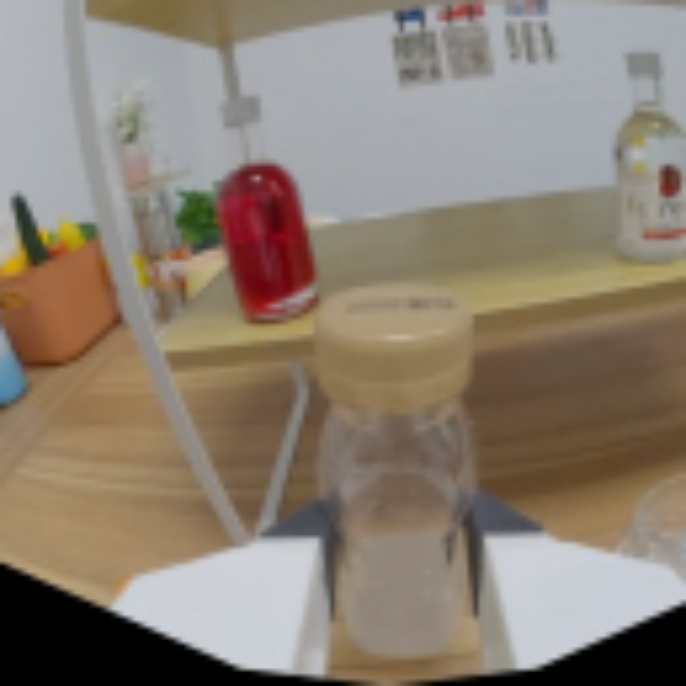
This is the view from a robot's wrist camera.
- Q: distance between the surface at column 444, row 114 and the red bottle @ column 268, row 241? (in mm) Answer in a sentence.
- I get 1858mm.
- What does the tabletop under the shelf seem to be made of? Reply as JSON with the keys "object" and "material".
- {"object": "tabletop", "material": "wood"}
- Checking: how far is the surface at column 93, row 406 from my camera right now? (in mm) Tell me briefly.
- 492mm from the camera.
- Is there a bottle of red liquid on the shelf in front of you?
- Yes, there is.
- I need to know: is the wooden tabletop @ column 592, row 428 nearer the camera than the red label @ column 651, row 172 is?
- no
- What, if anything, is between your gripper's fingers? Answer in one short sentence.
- A clear bottle with a tan lid is between the fingers.
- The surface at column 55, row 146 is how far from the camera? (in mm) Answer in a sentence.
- I'd say 995mm.
